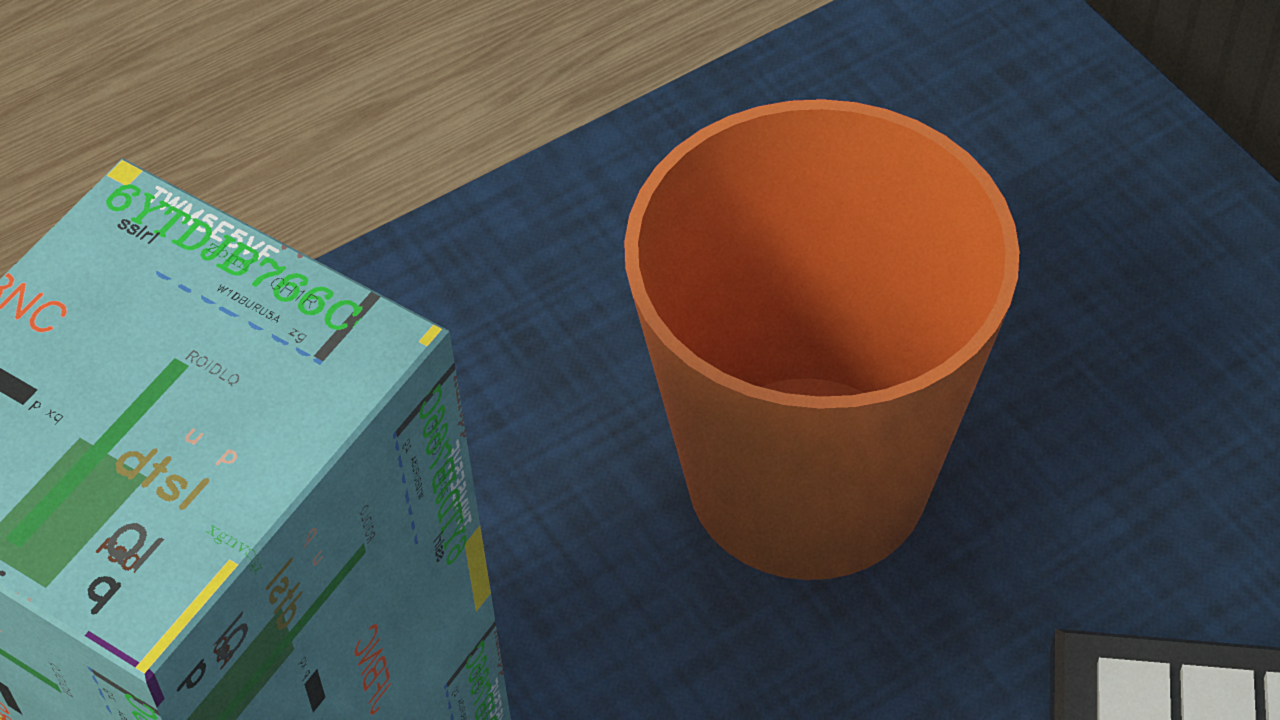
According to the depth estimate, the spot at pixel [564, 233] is 63.4 cm from the camera.
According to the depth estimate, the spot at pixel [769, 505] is 53.3 cm from the camera.
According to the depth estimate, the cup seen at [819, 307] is 57.9 cm from the camera.
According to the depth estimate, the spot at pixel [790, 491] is 52.3 cm from the camera.
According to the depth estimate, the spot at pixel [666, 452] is 59.1 cm from the camera.
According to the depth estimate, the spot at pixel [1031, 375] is 60.2 cm from the camera.
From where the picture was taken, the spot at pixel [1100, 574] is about 56.6 cm away.
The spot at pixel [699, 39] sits 150.6 cm from the camera.
